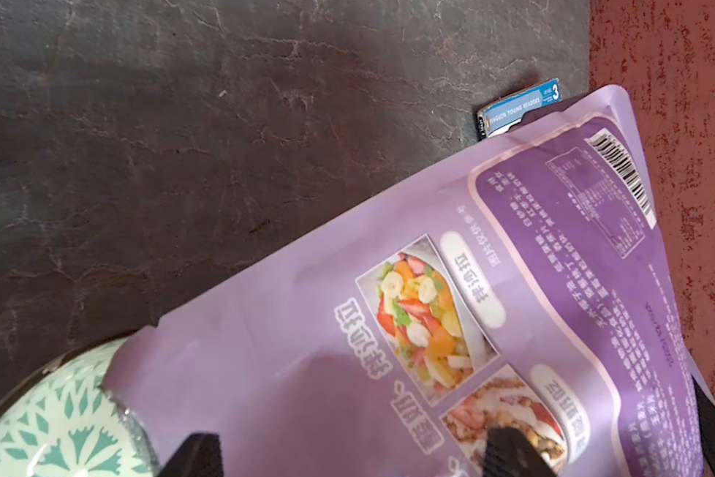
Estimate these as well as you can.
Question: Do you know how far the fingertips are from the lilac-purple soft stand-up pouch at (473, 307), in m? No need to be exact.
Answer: 0.07m

